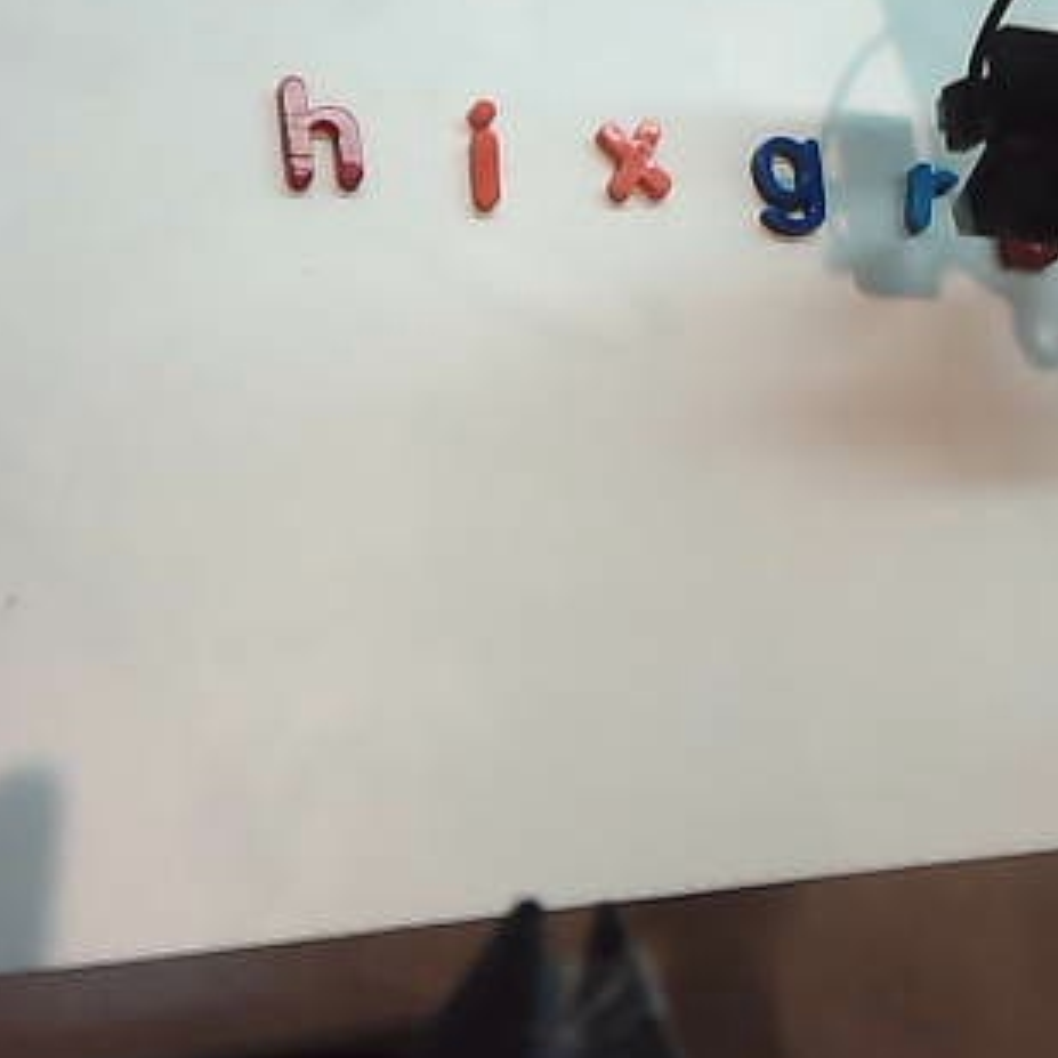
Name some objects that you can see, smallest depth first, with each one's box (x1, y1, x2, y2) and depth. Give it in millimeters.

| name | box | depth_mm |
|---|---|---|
| red plastic letter | [277, 75, 366, 192] | 429 |
| red letter i | [469, 99, 503, 216] | 448 |
| red letter x | [596, 120, 675, 205] | 467 |
| dark blue plastic letter | [750, 137, 825, 236] | 495 |

